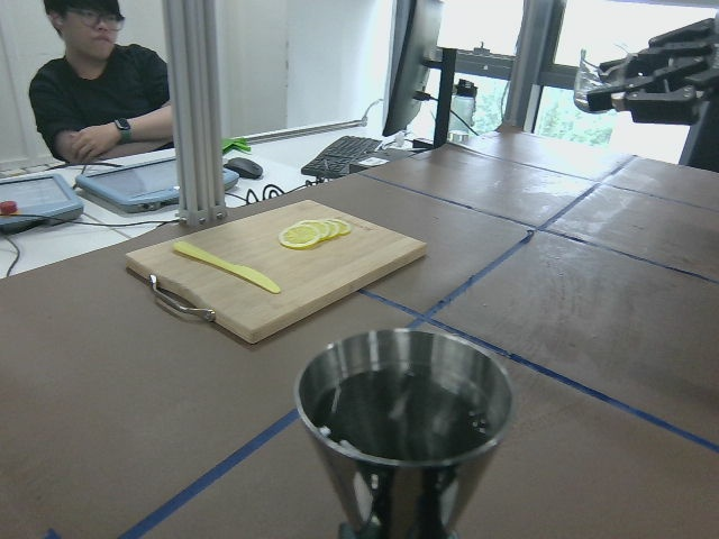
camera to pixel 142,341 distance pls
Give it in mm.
roughly 521 millimetres
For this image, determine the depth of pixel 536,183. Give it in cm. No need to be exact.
roughly 115 centimetres
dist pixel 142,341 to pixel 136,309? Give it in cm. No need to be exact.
roughly 6 centimetres
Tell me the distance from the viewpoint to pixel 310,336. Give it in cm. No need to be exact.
roughly 55 centimetres
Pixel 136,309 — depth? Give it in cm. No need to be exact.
roughly 57 centimetres
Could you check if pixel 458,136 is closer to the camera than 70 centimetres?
no
